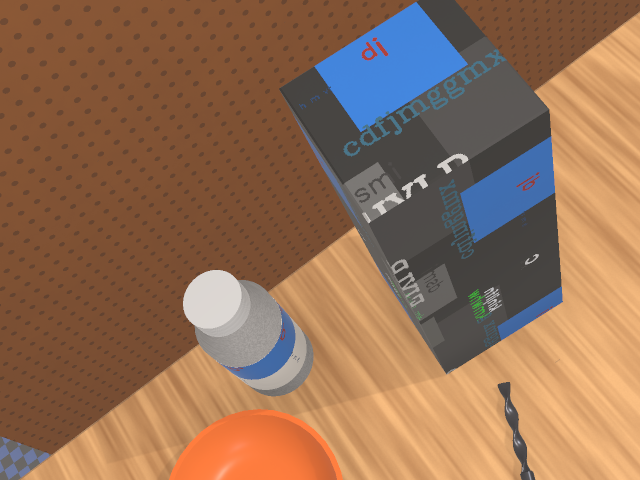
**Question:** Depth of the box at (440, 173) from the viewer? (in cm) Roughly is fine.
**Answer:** 31

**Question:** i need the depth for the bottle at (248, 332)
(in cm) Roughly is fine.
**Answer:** 44

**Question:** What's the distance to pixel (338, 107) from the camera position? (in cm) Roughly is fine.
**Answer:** 34

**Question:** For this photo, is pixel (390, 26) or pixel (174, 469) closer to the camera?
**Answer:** pixel (390, 26)

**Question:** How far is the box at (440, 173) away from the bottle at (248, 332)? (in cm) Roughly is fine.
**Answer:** 16

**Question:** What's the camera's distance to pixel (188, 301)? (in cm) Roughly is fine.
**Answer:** 43

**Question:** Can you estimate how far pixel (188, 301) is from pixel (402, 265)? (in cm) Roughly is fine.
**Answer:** 13

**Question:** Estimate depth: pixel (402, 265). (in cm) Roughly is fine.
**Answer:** 35

